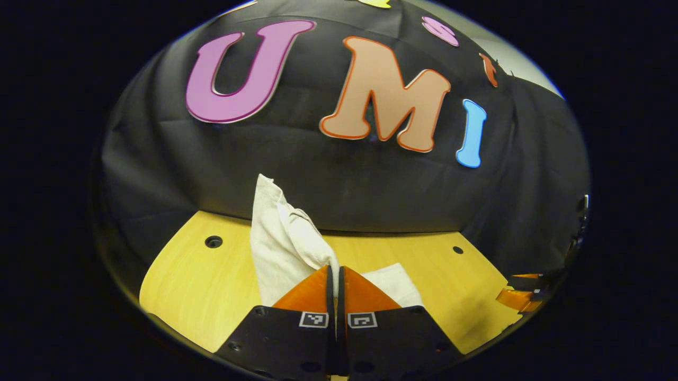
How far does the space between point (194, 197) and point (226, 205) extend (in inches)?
4.72

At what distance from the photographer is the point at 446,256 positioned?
1.598 ft

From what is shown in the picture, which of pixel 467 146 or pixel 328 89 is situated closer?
pixel 328 89

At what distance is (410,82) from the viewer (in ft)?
0.93

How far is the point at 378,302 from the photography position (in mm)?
82

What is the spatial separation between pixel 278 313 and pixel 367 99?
39.1 cm

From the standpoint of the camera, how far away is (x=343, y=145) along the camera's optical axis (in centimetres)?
35.9

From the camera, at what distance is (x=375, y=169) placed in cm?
40.4

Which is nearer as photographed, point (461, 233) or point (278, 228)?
point (278, 228)

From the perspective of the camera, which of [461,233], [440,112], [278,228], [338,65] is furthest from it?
[461,233]

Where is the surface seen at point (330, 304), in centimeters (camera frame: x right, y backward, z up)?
(-0.5, -8.1, -7.5)

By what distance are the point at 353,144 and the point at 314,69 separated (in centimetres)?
21.0

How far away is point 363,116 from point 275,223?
297 millimetres

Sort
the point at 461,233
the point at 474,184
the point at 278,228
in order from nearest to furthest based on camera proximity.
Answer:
the point at 278,228 < the point at 474,184 < the point at 461,233

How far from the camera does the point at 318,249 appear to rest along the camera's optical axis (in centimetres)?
15.1

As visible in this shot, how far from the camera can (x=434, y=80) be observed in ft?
0.91

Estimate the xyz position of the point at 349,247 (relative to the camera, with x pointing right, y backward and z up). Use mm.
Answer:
(34, -479, -181)

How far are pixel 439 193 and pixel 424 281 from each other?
0.31 metres

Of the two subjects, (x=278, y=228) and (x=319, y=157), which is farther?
(x=319, y=157)

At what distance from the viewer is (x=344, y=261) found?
421 mm

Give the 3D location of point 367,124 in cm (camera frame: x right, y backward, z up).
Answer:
(6.4, -33.6, 17.0)

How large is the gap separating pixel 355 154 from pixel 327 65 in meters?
0.24

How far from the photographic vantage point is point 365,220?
0.50 m
